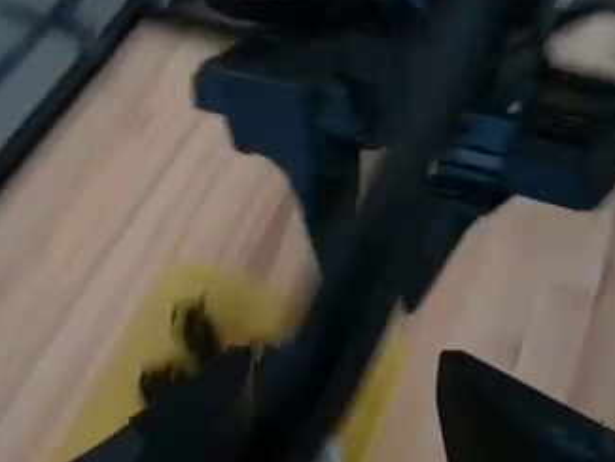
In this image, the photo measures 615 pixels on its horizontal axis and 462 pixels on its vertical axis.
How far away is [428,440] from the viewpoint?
0.437 meters

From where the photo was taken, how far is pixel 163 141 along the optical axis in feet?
1.986

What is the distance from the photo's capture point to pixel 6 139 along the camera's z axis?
59.2cm

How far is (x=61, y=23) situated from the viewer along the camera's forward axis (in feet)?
6.864

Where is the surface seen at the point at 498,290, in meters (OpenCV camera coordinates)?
(0.158, 0.049, 0.505)

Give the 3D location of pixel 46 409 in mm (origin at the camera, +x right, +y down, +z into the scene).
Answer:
(-199, 136, 454)

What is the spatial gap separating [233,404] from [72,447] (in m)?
0.413

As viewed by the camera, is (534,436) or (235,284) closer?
(534,436)

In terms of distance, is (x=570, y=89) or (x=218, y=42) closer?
(x=570, y=89)

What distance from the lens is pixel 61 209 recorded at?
561 mm

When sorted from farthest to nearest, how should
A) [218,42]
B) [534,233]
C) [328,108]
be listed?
[218,42]
[534,233]
[328,108]

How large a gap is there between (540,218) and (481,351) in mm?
144

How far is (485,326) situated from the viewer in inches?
19.18

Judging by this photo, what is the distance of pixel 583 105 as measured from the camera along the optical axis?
23.39 inches

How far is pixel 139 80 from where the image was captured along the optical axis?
2.149ft

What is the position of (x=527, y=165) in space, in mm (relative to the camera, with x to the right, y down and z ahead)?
(72, -21, 203)

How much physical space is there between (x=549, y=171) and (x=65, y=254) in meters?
0.443

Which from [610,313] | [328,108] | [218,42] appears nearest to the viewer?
[328,108]

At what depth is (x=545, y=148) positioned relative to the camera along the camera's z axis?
0.660ft

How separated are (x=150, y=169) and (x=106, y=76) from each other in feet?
0.472

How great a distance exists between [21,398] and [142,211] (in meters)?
0.190

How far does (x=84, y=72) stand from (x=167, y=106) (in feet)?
0.329

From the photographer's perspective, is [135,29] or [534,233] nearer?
[534,233]
